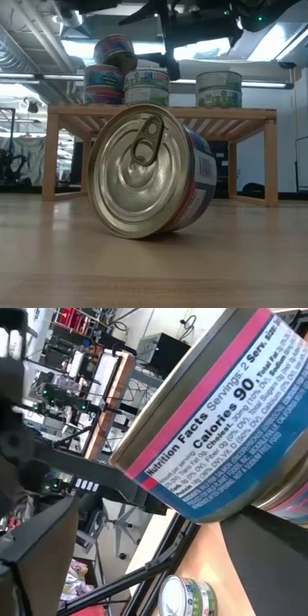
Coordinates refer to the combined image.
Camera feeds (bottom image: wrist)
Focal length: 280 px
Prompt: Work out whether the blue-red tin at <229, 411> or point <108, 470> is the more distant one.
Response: The more distant is point <108, 470>.

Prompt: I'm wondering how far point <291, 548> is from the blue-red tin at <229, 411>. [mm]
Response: My estimate is 40 millimeters.

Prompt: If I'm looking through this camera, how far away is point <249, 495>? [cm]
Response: It's 9.7 centimeters away.

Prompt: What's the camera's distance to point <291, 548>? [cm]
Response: The depth is 7.2 centimeters.

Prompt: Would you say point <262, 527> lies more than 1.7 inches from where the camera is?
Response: Yes.

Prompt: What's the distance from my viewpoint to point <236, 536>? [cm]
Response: About 9.9 centimeters from the camera.

